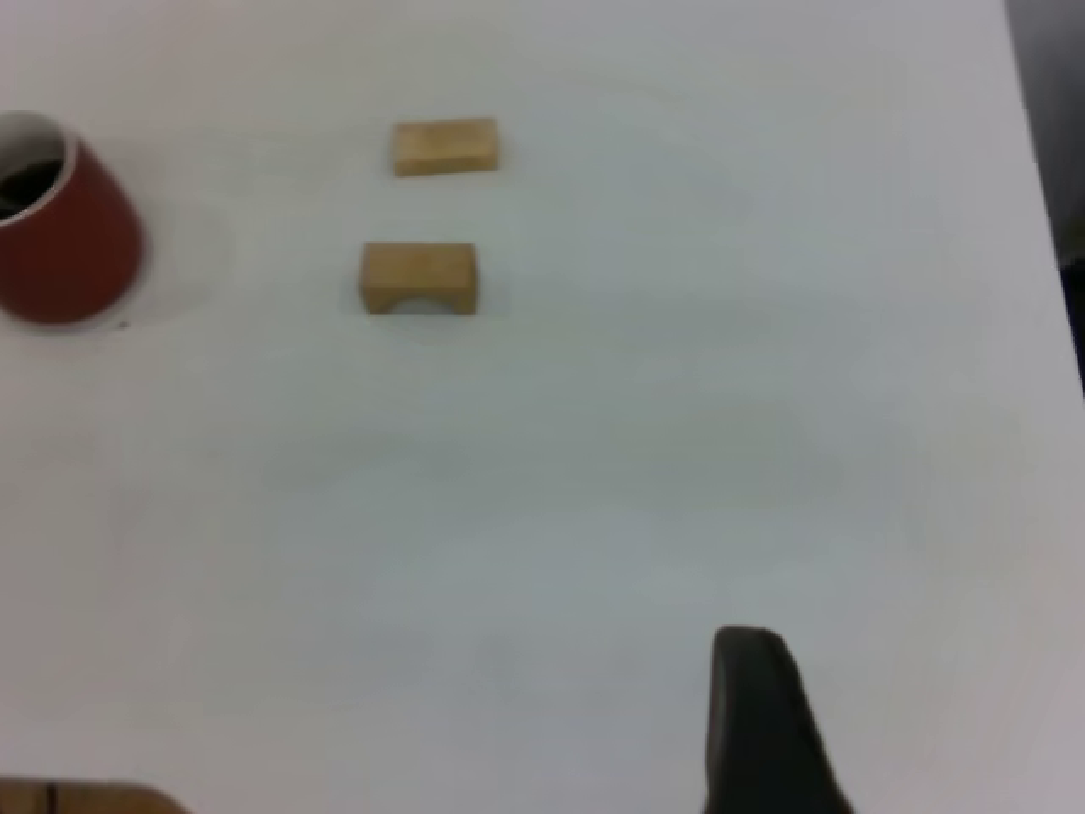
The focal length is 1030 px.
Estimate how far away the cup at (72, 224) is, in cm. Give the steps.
True size ~ 10.7 cm
Opposite edges: (72, 131), (72, 323)
Apparent size = 323 - 131 = 192 px
Depth = focal length * true size / apparent size = 1030 * 10.7 / 192 = 57.4 cm
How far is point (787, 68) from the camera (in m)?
0.661
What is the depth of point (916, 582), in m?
0.498
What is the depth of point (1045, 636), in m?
0.483
